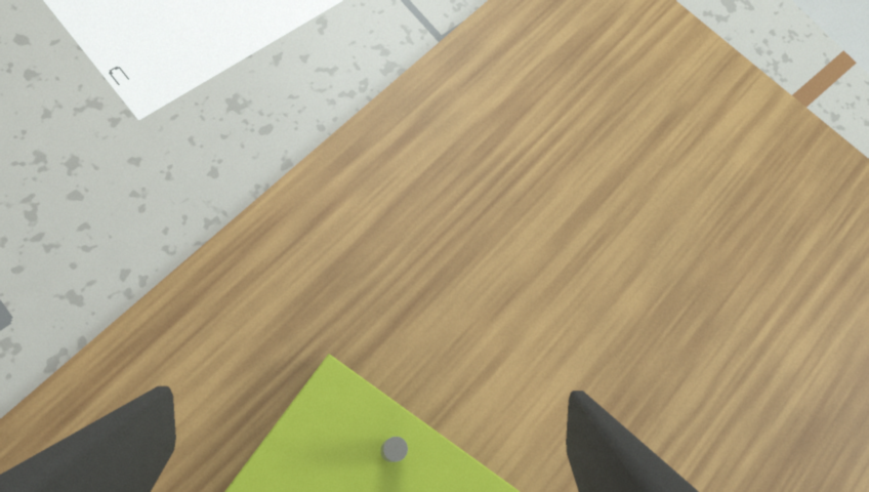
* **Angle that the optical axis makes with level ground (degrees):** 70 degrees
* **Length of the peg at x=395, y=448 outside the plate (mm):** 12 mm
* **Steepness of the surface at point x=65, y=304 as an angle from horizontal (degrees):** 0 degrees
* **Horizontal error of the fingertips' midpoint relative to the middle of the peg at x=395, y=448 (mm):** 10 mm
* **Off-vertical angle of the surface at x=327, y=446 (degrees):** 90 degrees
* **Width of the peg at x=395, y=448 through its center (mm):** 6 mm
